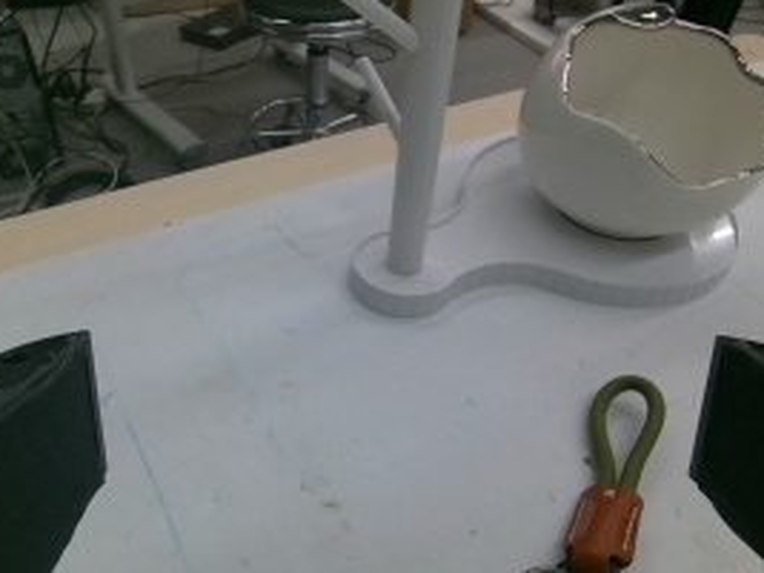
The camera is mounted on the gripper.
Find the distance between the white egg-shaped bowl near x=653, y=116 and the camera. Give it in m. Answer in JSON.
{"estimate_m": 0.379}
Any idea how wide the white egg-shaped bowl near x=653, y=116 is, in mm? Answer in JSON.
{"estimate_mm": 125}
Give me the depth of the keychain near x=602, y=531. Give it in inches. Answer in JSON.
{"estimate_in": 9.0}
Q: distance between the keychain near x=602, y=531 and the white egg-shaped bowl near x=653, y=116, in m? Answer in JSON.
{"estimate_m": 0.272}
